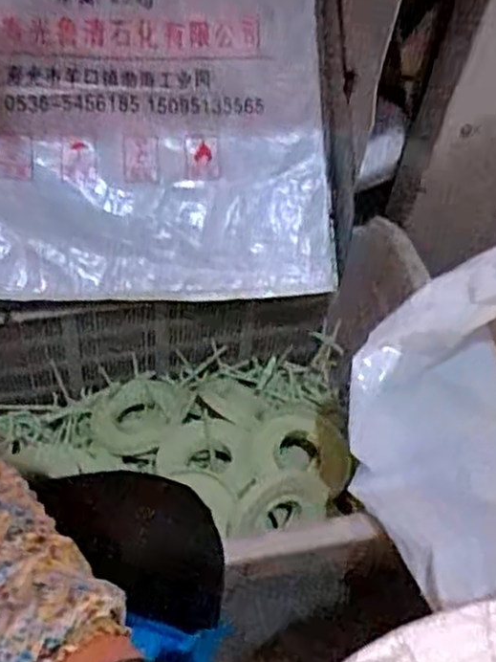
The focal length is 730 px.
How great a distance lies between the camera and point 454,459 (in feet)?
2.487

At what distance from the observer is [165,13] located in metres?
0.998

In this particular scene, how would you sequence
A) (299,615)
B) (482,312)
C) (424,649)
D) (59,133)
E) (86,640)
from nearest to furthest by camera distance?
(86,640) → (424,649) → (482,312) → (299,615) → (59,133)

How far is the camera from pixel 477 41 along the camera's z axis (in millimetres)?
843

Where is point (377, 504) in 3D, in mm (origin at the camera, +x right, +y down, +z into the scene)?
(125, 170, 715)

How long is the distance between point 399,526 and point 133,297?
435 millimetres

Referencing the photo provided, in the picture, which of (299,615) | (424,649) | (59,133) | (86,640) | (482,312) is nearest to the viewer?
(86,640)

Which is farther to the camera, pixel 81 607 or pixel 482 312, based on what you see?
pixel 482 312

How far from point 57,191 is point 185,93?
212mm

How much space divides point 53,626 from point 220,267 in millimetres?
675

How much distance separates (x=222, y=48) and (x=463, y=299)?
514 millimetres

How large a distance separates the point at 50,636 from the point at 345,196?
820 millimetres

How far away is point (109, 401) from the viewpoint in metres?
1.038

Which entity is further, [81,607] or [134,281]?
[134,281]

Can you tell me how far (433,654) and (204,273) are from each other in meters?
0.579

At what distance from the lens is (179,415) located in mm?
1043

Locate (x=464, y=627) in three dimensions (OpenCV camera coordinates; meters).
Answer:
(0.142, 0.196, 0.481)

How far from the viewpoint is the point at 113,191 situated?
95.3 centimetres

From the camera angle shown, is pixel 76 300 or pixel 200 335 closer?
pixel 76 300

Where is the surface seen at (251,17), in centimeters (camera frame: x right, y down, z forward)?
(0.1, -41.3, 102.6)

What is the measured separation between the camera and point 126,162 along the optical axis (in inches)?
37.80

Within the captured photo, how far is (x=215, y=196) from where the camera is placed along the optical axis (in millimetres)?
977

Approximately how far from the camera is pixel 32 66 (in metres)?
0.945
